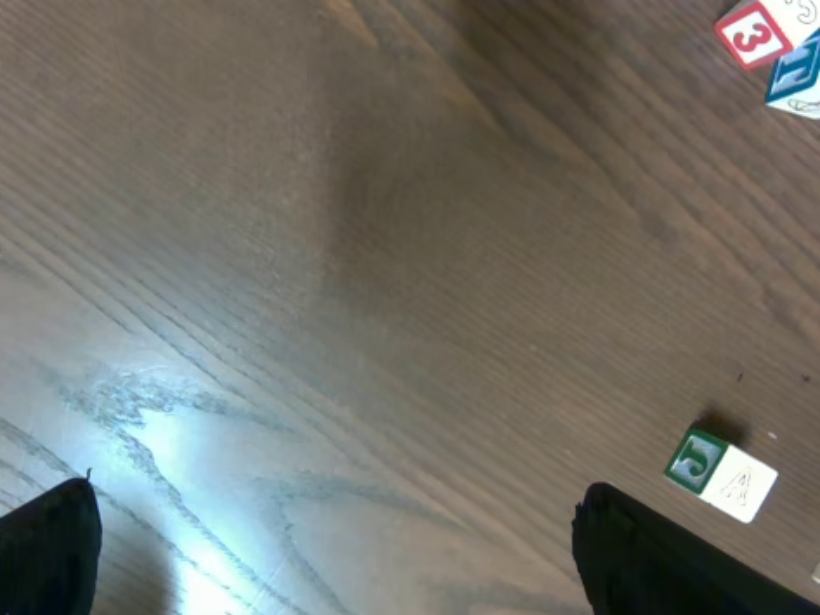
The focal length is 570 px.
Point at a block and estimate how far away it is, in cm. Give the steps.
Position in the image: (728, 479)
Endpoints: (705, 501), (736, 447)
Span in the image = √((736 - 705)² + (501 - 447)²) = 62 px
Actual span ≈ 3.0 cm
Depth = focal length · actual span / span in the image = 570 · 3.0 / 62 = 27.6 cm
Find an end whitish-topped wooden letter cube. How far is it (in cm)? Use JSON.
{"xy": [763, 26], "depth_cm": 26.3}
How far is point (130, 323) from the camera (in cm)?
27.0
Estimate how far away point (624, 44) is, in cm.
28.0
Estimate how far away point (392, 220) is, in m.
0.277
